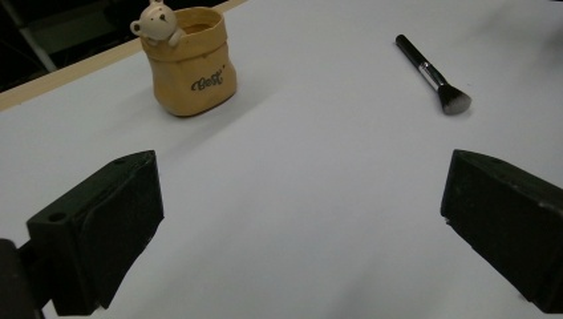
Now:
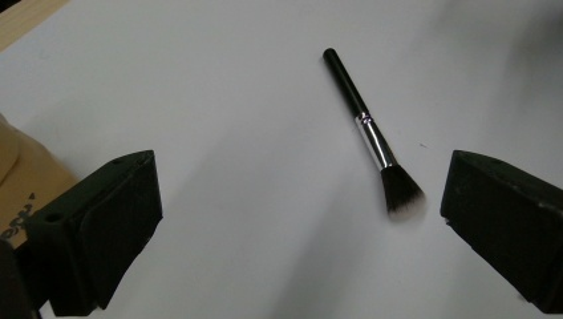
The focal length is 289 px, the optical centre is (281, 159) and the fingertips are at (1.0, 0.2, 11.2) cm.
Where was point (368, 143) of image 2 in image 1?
[428, 78]
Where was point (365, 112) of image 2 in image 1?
[426, 62]
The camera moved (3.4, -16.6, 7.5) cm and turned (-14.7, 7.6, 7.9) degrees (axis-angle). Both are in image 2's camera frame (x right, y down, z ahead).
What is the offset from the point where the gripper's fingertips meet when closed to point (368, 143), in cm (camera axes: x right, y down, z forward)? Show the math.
In image 1: (428, 78)
Lens distortion: small
Without the rotation = (428, 78) rotated by (14.7, -7.6, -7.9) degrees = (379, -22)
Shift in y = -22 - 143 = -165 px
Pixels from centre = -22 - 159 = -181 px
Depth = (focal length * move down - pixels from centre * move ahead) / shift = (289 * (-16.6) - (-181) * 7.5) / (-165) = (-4797.4 - (-1357.5)) / (-165) = -3439.9 / (-165) = 20.8 cm
Right of the camera = (x - centre x) * depth / focal length = (368 - 281) * 20.8 / 289 = 6.3 cm
Down from the camera = (y - centre y) * depth / focal length = (143 - 159) * 20.8 / 289 = -1.2 cm
From the fingertips = (right, down, depth) - fingertips = (6.3, -1.2, 20.8) - (1.0, 0.2, 11.2) = (5.3, -1.4, 9.6) cm
If I closed now, would that point be between the fingertips? no
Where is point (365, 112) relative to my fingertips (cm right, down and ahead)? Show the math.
In image 1: (426, 62)
Lens distortion: small
Without the rotation = (426, 62) rotated by (14.7, -7.6, -7.9) degrees = (376, -41)
Shift in y = -41 - 112 = -153 px
Pixels from centre = -41 - 159 = -200 px
Depth = (focal length * move down - pixels from centre * move ahead) / shift = (289 * (-16.6) - (-200) * 7.5) / (-153) = (-4797.4 - (-1500)) / (-153) = -3297.4 / (-153) = 21.6 cm
Right of the camera = (x - centre x) * depth / focal length = (365 - 281) * 21.6 / 289 = 6.3 cm
Down from the camera = (y - centre y) * depth / focal length = (112 - 159) * 21.6 / 289 = -3.5 cm
From the fingertips = (right, down, depth) - fingertips = (6.3, -3.5, 21.6) - (1.0, 0.2, 11.2) = (5.3, -3.7, 10.4) cm
If I closed now, would that point be between the fingertips? no
